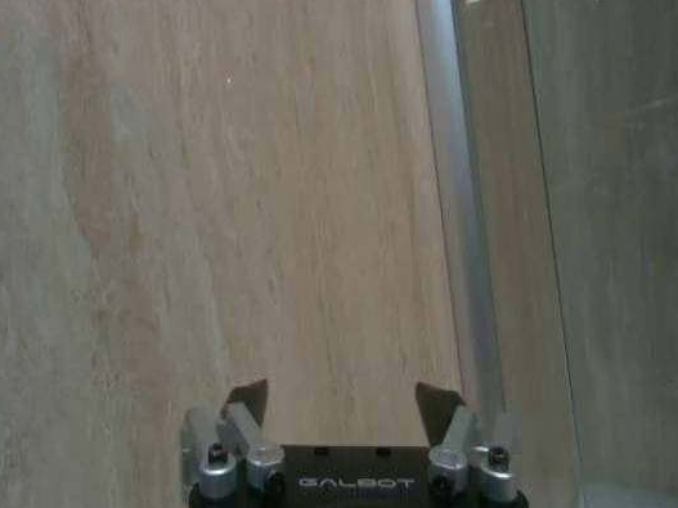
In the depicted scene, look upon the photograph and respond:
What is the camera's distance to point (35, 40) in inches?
6.99

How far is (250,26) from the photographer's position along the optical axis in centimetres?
28.2

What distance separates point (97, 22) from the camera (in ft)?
0.656

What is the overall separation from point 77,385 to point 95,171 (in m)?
0.074

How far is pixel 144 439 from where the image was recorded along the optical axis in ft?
0.676

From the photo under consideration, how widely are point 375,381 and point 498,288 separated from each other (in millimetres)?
227

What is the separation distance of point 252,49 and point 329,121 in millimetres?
87

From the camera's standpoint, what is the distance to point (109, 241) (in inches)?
7.80

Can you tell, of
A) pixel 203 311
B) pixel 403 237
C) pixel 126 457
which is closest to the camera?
pixel 126 457

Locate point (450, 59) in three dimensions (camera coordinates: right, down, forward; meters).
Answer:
(0.132, -0.174, 0.510)

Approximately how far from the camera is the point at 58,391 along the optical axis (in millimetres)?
176

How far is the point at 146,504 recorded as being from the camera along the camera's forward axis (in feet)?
0.670

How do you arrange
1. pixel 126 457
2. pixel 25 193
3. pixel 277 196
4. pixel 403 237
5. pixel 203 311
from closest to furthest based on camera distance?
1. pixel 25 193
2. pixel 126 457
3. pixel 203 311
4. pixel 277 196
5. pixel 403 237

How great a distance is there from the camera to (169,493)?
8.46 inches

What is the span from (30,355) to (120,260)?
4.9 centimetres

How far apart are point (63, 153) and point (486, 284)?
1.526ft

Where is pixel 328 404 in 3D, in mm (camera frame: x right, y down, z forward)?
(-9, 88, 325)

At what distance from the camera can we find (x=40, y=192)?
17.6 cm

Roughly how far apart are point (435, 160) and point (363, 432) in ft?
0.900

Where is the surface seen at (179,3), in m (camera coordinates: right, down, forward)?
(-0.092, -0.108, 0.238)

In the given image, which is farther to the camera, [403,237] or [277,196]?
[403,237]

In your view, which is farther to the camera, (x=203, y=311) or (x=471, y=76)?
(x=471, y=76)
